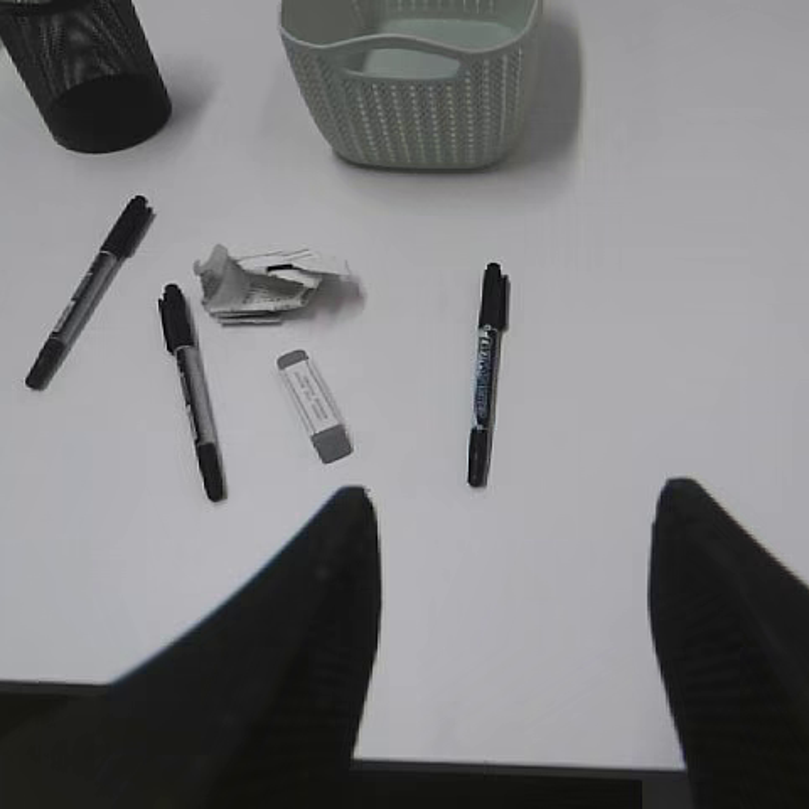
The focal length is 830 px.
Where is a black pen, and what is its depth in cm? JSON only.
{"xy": [496, 285], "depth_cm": 44.7}
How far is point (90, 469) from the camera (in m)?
0.39
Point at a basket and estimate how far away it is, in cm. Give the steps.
Location: (410, 83)
Edges: (299, 85), (533, 85)
Size in pixels = 533 − 299 = 234 px
Real size ≈ 13.4 cm
Depth = focal length × real size / size in pixels = 830 × 13.4 / 234 = 47.5 cm
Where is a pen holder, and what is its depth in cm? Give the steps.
Location: (80, 51)
Edges: (27, 85), (144, 38)
Size in pixels = √((144 − 27)² + (85 − 38)²) = 126 px
Real size ≈ 7.3 cm
Depth = focal length × real size / size in pixels = 830 × 7.3 / 126 = 48.1 cm
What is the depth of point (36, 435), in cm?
39.8
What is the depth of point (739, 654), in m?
0.08
